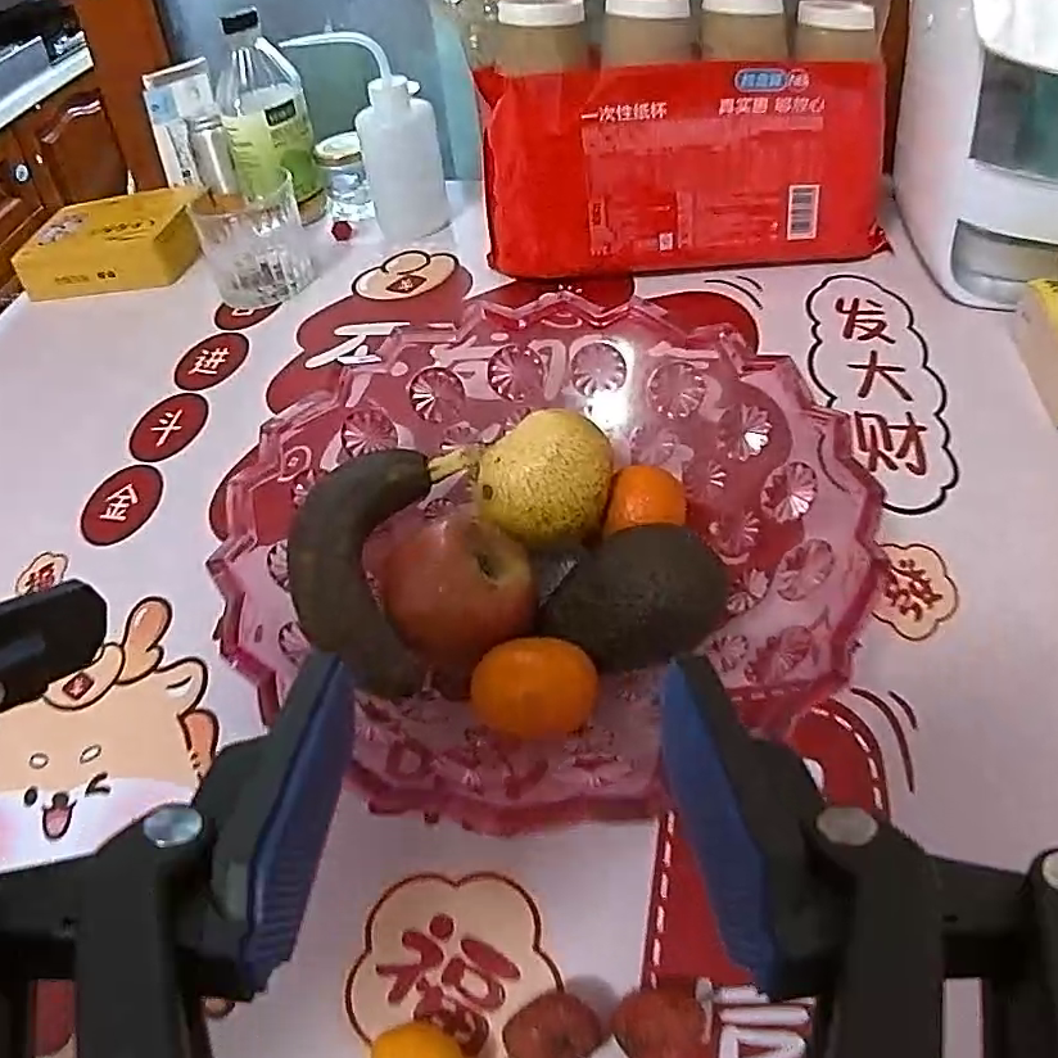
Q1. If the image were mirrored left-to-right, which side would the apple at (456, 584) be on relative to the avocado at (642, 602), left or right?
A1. right

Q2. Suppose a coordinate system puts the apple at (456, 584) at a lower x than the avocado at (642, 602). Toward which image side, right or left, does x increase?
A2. right

